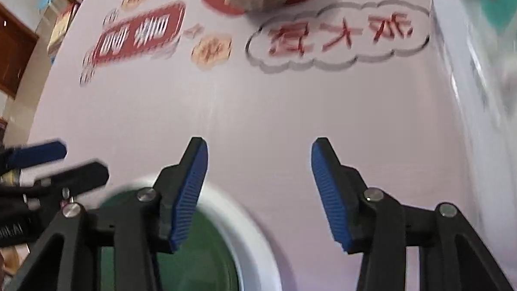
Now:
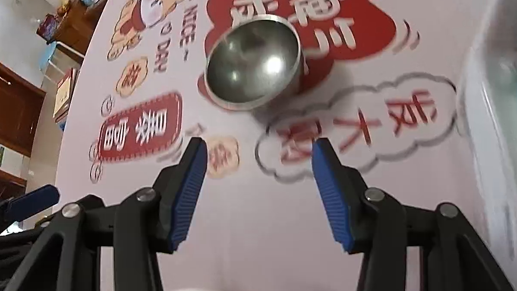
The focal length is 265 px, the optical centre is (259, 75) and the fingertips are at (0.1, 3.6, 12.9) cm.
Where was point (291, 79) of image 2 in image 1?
out of view
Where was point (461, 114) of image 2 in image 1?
[433, 31]
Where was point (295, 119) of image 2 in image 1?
[286, 23]
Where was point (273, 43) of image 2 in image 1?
out of view
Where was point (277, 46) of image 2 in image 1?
out of view
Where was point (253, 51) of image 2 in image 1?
out of view
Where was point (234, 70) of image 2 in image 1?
out of view
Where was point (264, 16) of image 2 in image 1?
out of view
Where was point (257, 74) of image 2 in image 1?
out of view
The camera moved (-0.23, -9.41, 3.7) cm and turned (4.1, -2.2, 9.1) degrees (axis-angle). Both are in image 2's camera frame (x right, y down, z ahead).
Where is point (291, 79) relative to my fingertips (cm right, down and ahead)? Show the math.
In image 1: out of view, so can't triangulate
Depth by eye ≈ 24.3 cm
Right of the camera = (x − centre x) × depth ÷ focal length = (291 − 259) × 24.3 ÷ 265 = 2.9 cm
Down from the camera = (y − centre y) × depth ÷ focal length = (79 − 75) × 24.3 ÷ 265 = 0.4 cm
Offset = (right, down, depth) − fingertips = (2.9, 0.4, 24.3) − (0.1, 3.6, 12.9) = (2.8, -3.2, 11.4) cm
Between the fingers? no
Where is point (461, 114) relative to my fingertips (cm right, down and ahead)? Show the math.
In image 1: (433, 31)
Lens distortion: too large to triangulate
Depth by eye ≈ 18.5 cm
Right of the camera ≈ 18.2 cm
Down from the camera ≈ 3.6 cm
Offset = (right, down, depth) − fingertips = (18.2, 3.6, 18.5) − (0.1, 3.6, 12.9) = (18.1, 0.0, 5.6) cm
Between the fingers? no
